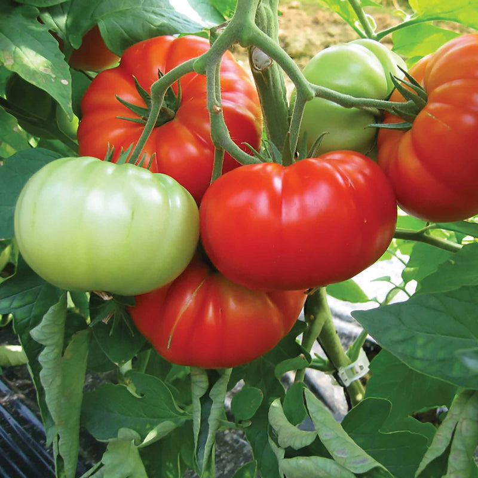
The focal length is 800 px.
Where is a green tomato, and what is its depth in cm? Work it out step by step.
Pixel: (106, 226)
Edge pixels: (14, 215), (197, 237)
Span in the image = sqrt((197 - 14)**2 + (237 - 215)**2) = 184 px
Real span ~ 9.0 cm
Depth = focal length * real span / span in the image = 800 * 9.0 / 184 = 39.1 cm
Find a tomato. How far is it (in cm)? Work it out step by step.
Pixel: (298, 220)
Edge pixels: (201, 236), (395, 206)
Span in the image = sqrt((395 - 201)**2 + (236 - 206)**2) = 196 px
Real span ~ 9.5 cm
Depth = focal length * real span / span in the image = 800 * 9.5 / 196 = 38.8 cm
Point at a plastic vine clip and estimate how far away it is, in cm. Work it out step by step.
Pixel: (353, 370)
Edge pixels: (339, 383), (367, 358)
Span in the image = sqrt((367 - 339)**2 + (383 - 358)**2) = 38 px
Real span ~ 2.8 cm
Depth = focal length * real span / span in the image = 800 * 2.8 / 38 = 58.9 cm
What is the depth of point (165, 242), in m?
0.397
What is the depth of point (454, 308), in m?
0.372
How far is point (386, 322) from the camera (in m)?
0.370
